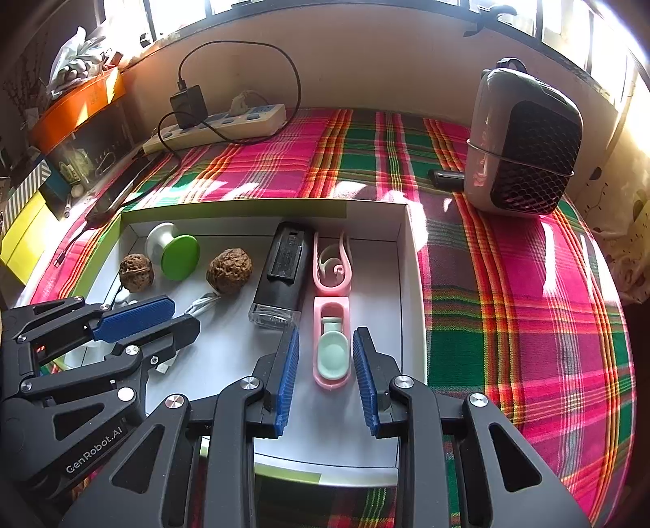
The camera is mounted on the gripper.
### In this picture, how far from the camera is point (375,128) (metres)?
About 0.30 m from the camera.

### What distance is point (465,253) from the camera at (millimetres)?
Approximately 164 mm.

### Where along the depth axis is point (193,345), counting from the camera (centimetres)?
Close to 13 cm.

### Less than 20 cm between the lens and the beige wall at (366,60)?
Nope.

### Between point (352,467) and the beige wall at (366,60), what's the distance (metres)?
The distance is about 0.46 m.

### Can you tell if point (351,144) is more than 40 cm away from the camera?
Nope.

